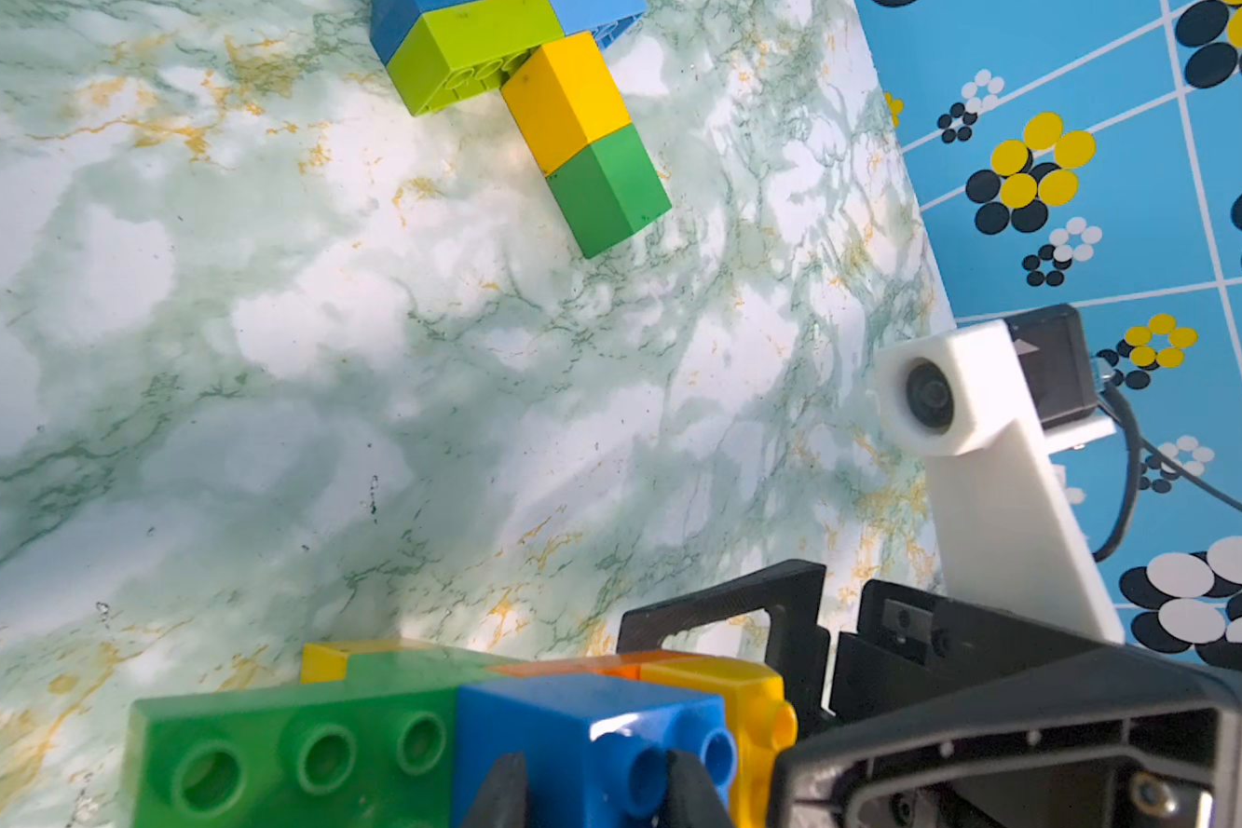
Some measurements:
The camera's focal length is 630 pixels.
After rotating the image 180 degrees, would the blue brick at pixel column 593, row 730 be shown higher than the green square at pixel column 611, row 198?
yes
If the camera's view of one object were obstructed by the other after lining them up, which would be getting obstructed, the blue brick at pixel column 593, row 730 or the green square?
the green square
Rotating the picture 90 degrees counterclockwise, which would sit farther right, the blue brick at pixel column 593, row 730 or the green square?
the blue brick
